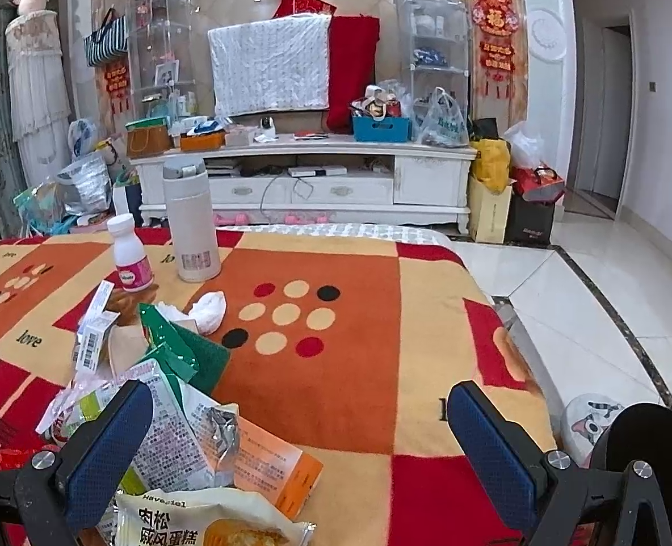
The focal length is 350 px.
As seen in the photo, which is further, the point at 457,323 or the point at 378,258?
the point at 378,258

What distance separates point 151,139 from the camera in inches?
66.68

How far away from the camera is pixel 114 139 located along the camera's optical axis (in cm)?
192.7

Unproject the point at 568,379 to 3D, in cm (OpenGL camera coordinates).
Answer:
(76.9, -33.1, -92.3)

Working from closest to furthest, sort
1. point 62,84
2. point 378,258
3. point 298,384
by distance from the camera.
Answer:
point 298,384, point 378,258, point 62,84

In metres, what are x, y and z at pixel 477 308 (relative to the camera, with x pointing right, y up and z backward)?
(0.180, -0.043, -0.418)

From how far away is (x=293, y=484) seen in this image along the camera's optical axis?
0.203 metres

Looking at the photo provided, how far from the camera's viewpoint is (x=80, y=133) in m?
1.814

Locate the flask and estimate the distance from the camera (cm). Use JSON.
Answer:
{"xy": [191, 223], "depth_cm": 43.3}

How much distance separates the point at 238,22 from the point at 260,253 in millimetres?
2035

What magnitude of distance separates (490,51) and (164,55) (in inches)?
78.86

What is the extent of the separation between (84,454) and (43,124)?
277.8 centimetres

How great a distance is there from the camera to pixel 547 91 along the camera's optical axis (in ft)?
5.649

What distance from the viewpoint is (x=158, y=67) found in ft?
5.870

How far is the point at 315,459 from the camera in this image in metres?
0.222

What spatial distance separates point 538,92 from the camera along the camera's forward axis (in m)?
1.724

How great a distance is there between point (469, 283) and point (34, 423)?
21.96 inches
